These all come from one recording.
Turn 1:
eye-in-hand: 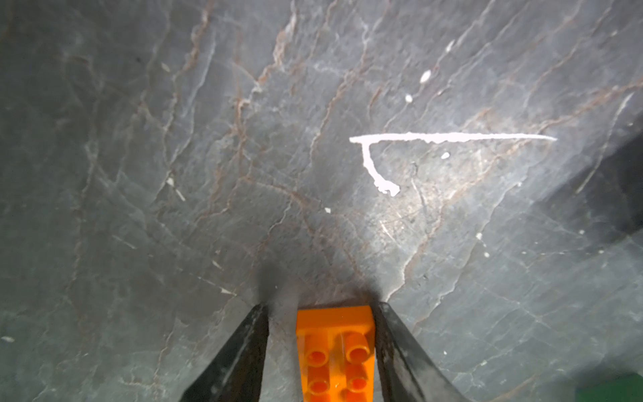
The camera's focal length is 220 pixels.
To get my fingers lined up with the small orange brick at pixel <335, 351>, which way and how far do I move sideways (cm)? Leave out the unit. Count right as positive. +0.6
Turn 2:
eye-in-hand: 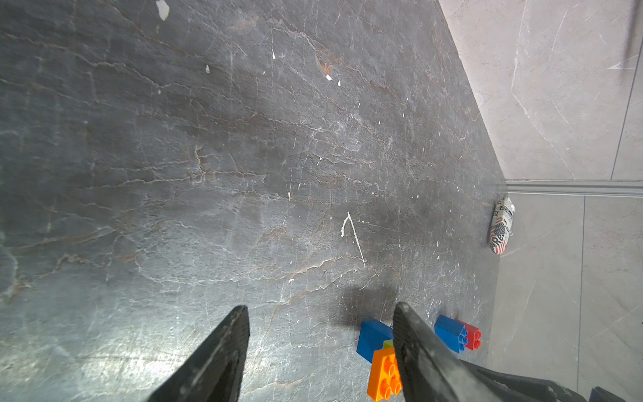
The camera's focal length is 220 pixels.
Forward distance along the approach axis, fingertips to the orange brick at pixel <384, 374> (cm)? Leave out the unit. 3.9
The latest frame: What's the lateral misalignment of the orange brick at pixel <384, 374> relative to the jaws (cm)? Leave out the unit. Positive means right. +5.3
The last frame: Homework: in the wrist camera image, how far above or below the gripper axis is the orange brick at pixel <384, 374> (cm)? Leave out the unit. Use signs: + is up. -11.9
